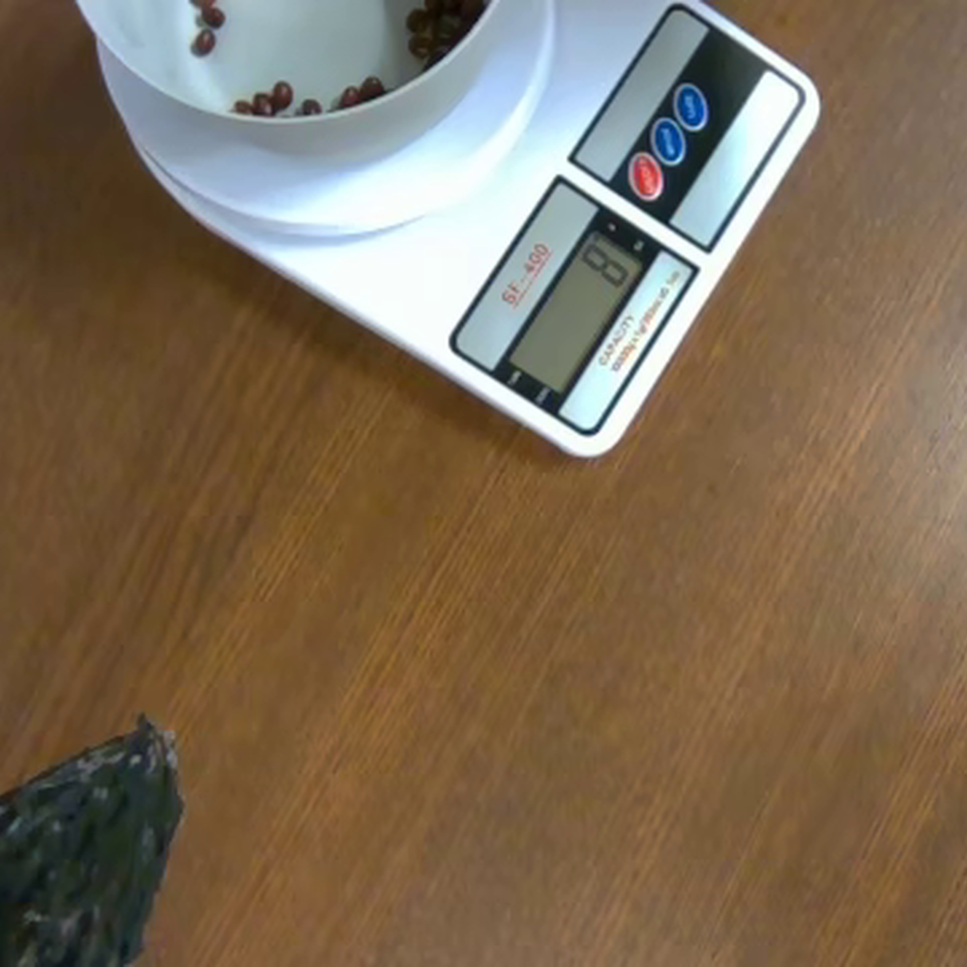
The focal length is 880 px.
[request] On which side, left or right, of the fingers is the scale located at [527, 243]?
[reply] left
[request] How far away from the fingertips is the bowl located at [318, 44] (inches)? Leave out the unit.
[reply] 10
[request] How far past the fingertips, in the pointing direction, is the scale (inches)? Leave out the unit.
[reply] 8
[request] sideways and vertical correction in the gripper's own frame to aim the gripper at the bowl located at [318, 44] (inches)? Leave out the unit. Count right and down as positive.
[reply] [-3, -3]
